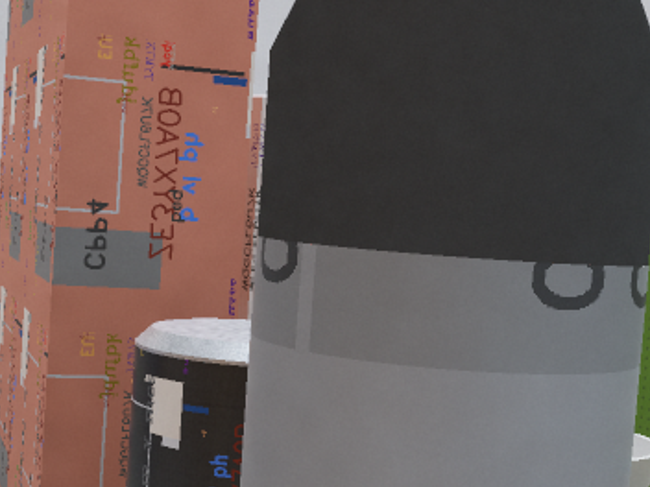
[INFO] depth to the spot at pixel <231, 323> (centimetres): 35
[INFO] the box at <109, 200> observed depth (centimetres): 39
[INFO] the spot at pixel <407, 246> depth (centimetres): 21
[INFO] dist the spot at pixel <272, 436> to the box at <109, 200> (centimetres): 18
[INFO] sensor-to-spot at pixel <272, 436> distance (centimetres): 23
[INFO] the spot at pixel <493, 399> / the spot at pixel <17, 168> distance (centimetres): 33
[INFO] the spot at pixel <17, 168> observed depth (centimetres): 50
